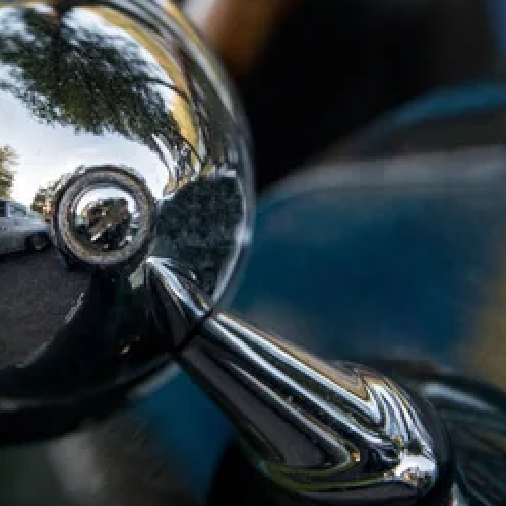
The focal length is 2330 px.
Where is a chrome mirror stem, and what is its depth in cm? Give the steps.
Position in the image: (303, 411)
Edges: (149, 287), (423, 496)
Size in the image = √((423 − 149)² + (496 − 287)²) = 345 px
Actual size ≈ 7.6 cm
Depth = focal length × actual size ÷ size in the image = 2330 × 7.6 ÷ 345 = 51.3 cm
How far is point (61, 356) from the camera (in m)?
0.52
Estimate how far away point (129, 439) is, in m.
0.65
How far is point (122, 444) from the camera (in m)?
0.65
